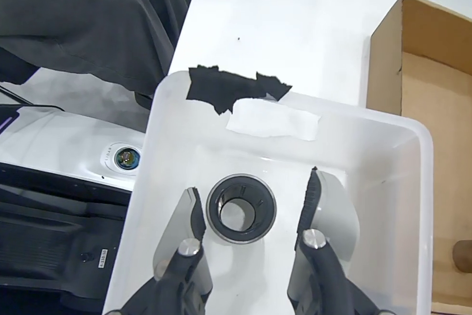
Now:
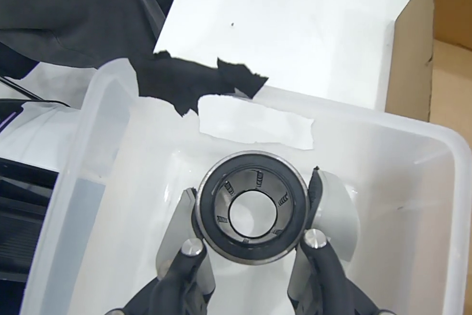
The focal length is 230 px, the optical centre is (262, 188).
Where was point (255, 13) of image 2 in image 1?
[256, 28]
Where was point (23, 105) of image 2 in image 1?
[19, 110]
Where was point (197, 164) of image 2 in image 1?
[216, 157]
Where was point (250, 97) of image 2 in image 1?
[277, 100]
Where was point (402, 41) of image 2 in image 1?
[378, 54]
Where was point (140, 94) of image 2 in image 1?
[187, 98]
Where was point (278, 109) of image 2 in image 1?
[296, 108]
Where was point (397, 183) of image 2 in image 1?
[380, 164]
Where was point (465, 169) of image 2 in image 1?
[427, 147]
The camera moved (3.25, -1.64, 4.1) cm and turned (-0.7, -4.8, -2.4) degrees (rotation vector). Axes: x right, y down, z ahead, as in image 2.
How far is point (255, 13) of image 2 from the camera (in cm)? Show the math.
Same point in image 1: (256, 28)
Lens distortion: too large to triangulate
Estimated depth ≈ 23.8 cm
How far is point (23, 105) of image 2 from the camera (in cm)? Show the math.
Same point in image 1: (19, 110)
Lens distortion: too large to triangulate
Estimated depth ≈ 44.2 cm
